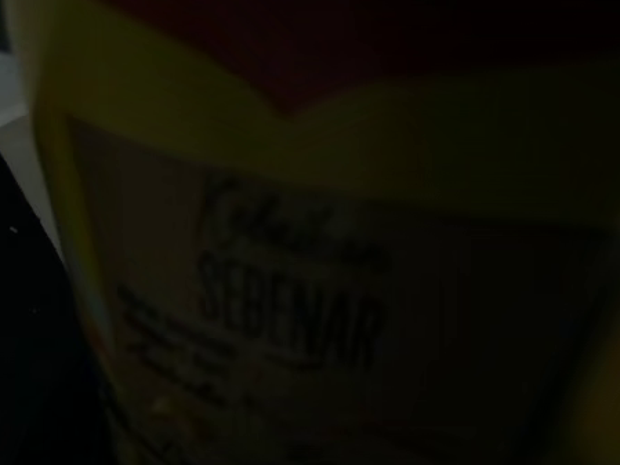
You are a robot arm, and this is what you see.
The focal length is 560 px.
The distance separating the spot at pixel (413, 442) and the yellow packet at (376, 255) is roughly 2.5 cm.
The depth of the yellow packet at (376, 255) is 5.7 cm.
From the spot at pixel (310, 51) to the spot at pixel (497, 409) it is 4.4 cm.
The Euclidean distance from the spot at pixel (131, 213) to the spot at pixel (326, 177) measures 2.3 cm.
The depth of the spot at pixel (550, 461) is 6.7 cm.
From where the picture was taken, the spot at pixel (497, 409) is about 6.3 cm away.
